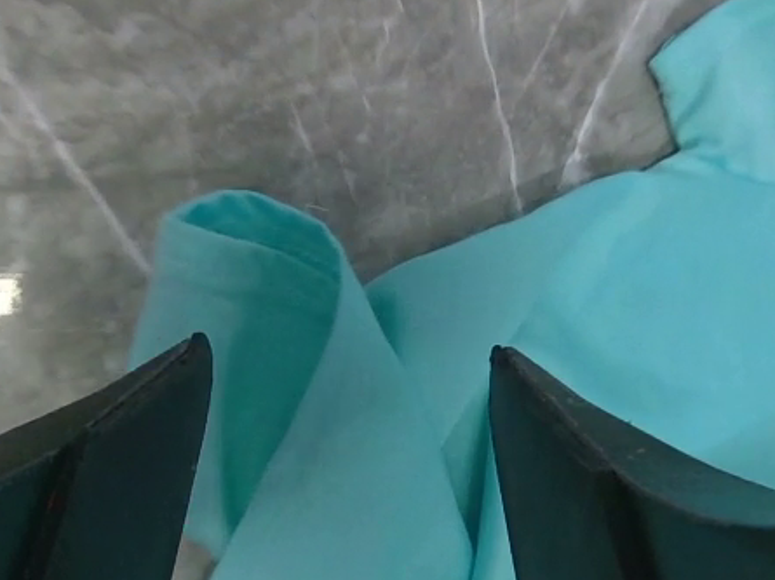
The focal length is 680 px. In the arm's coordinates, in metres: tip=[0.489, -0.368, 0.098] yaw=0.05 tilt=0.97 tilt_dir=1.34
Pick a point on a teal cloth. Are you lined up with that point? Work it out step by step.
Teal cloth: pixel (732, 295)
Going straight down, the gripper lands at: (299, 346)
Error right in the image ≈ 0.199 m
Error up in the image ≈ 0.016 m
Image right, in the arm's axes = (cos(yaw), sin(yaw)) = (cos(0.05), sin(0.05)) = (0.999, 0.050)
Image up, in the arm's axes = (-sin(yaw), cos(yaw)) = (-0.050, 0.999)
Move = error right * image right + error up * image up = 0.199 * (0.999, 0.050) + 0.016 * (-0.050, 0.999) = (0.198, 0.026) m
Goal = tip + move = (0.489, -0.368) + (0.198, 0.026) = (0.687, -0.342) m
Length of the move = sqrt(0.198^2 + 0.026^2) = 0.200 m
Lined up (within 0.02 m)? 0.200 >= 0.02, so no
